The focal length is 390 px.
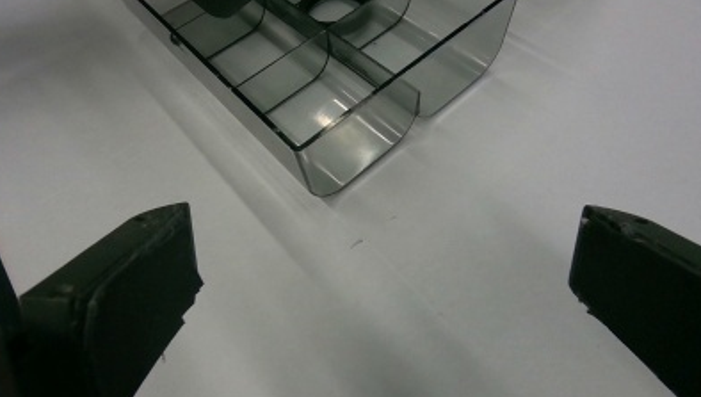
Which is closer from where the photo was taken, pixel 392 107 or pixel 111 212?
pixel 392 107

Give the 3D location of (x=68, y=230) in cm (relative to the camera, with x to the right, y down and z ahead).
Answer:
(-13.0, 1.5, 17.7)

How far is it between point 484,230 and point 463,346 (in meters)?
0.046

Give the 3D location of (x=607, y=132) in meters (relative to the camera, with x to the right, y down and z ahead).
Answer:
(0.117, -0.030, 0.174)

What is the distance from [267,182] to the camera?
0.586 feet

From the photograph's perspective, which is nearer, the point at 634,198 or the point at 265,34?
the point at 634,198

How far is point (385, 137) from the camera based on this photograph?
181 mm

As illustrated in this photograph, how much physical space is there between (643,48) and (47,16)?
0.365 meters

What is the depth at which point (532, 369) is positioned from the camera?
0.133 meters

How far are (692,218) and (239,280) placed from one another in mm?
182

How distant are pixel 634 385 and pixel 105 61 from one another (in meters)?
0.301

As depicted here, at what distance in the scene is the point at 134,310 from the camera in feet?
0.207

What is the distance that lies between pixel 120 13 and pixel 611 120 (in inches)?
11.72

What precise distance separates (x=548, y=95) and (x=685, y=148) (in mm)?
60

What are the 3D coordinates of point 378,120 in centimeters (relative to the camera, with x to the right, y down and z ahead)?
(1.1, -3.1, 15.4)

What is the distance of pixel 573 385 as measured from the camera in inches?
5.08

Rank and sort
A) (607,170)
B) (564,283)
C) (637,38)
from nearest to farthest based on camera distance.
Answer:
1. (564,283)
2. (607,170)
3. (637,38)

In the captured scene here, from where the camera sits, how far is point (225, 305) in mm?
153

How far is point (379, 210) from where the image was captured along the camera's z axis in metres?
0.166

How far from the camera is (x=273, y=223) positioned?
0.168 meters

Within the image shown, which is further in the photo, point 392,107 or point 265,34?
point 265,34

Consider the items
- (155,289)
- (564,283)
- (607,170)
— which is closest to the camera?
(155,289)

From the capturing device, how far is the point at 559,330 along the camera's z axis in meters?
0.138
